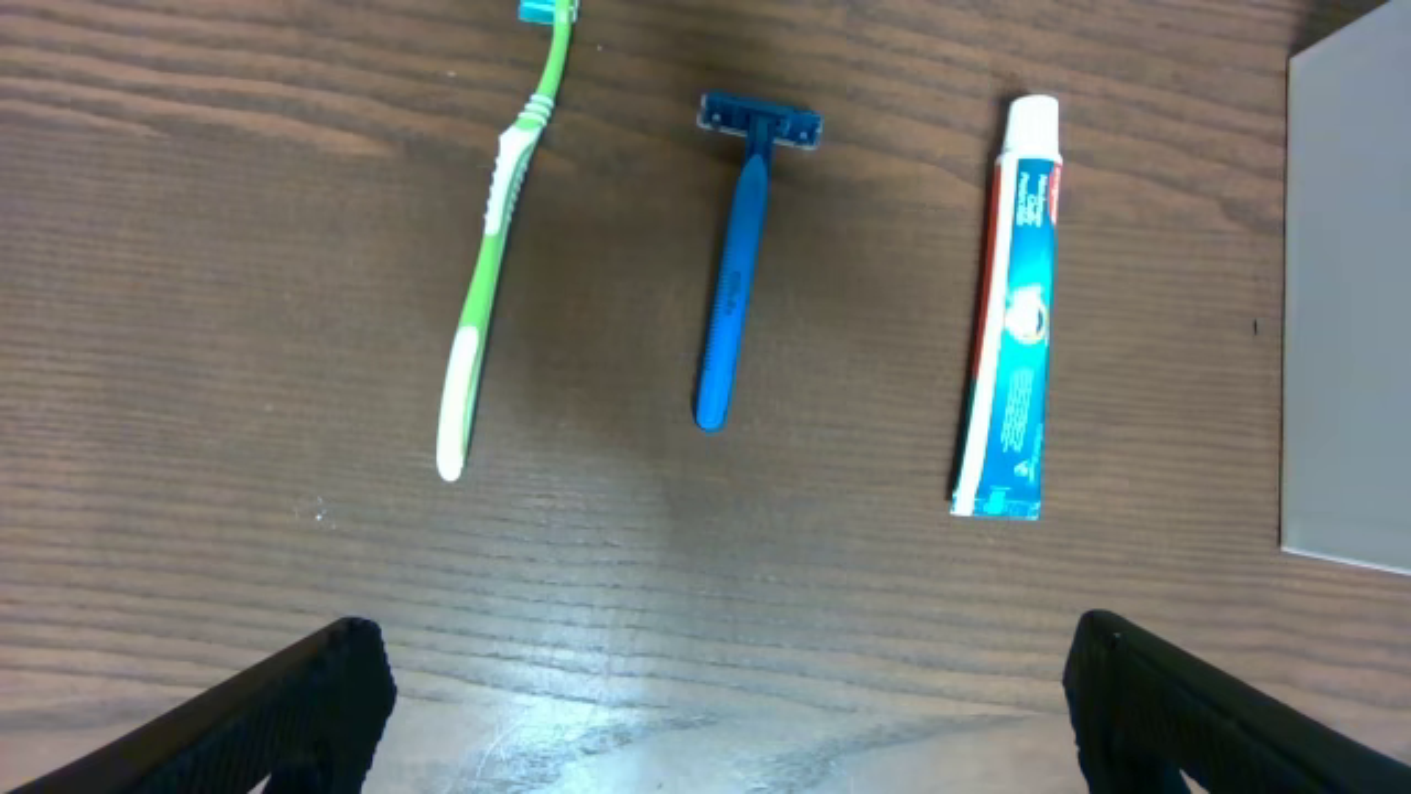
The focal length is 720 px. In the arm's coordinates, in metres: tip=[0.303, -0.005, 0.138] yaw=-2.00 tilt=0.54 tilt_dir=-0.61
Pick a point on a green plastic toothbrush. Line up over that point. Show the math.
Green plastic toothbrush: at (512, 164)
Where the gripper would land: (661, 533)
Gap right in the picture: about -0.051 m
Gap up in the picture: about 0.121 m
Picture right, in the arm's axes = (cos(yaw), sin(yaw)) = (cos(-2.00), sin(-2.00)) = (-0.416, -0.909)
Picture up, in the arm's axes = (-sin(yaw), cos(yaw)) = (0.909, -0.416)
Move = gap right * picture right + gap up * picture up = -0.051 * (-0.416, -0.909) + 0.121 * (0.909, -0.416) = (0.131, -0.004) m
Target = tip + move = (0.303, -0.005) + (0.131, -0.004) = (0.434, -0.009) m
Length of the move = sqrt(0.131^2 + (-0.004)^2) = 0.131 m
Lined up before the move (within 0.02 m)? 0.131 >= 0.02, so no
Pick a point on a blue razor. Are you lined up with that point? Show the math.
Blue razor: at (741, 117)
Where the gripper would land: (661, 533)
Gap right in the picture: about 0.025 m
Gap up in the picture: about 0.140 m
Picture right, in the arm's axes = (cos(yaw), sin(yaw)) = (cos(-2.00), sin(-2.00)) = (-0.416, -0.909)
Picture up, in the arm's axes = (-sin(yaw), cos(yaw)) = (0.909, -0.416)
Move = gap right * picture right + gap up * picture up = 0.025 * (-0.416, -0.909) + 0.140 * (0.909, -0.416) = (0.117, -0.081) m
Target = tip + move = (0.303, -0.005) + (0.117, -0.081) = (0.420, -0.086) m
Length of the move = sqrt(0.117^2 + (-0.081)^2) = 0.142 m
Lined up (within 0.02 m)? 0.142 >= 0.02, so no
